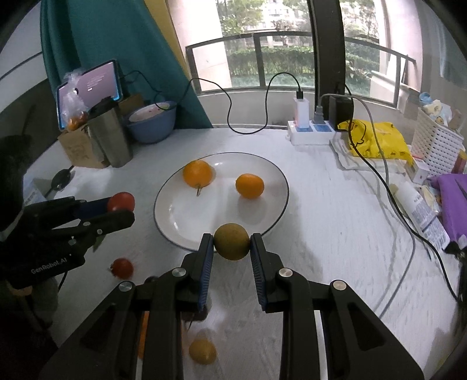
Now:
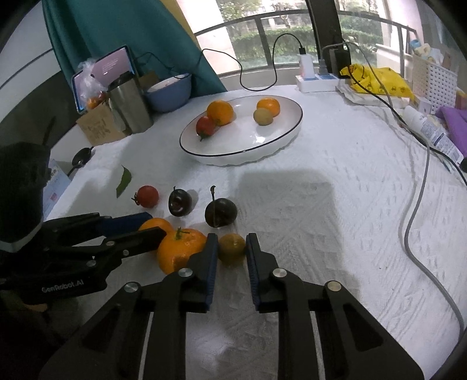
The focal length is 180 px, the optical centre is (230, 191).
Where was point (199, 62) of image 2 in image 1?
[186, 93]
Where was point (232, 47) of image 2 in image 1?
[227, 62]
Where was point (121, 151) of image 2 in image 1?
[98, 187]
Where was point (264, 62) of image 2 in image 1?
[256, 81]
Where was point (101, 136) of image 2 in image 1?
[80, 159]
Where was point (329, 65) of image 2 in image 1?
[326, 111]
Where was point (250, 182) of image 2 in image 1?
[223, 276]
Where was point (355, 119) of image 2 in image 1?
[345, 193]
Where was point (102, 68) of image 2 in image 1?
[87, 83]
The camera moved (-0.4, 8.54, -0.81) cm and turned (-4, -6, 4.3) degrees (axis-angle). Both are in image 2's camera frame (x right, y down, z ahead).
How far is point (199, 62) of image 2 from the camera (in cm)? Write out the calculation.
Same point in image 1: (186, 93)
Lens distortion: too large to triangulate
Depth by eye ≈ 37.9 cm
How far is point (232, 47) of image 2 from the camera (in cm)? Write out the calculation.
Same point in image 1: (227, 62)
Lens distortion: too large to triangulate
Depth by eye ≈ 149.5 cm
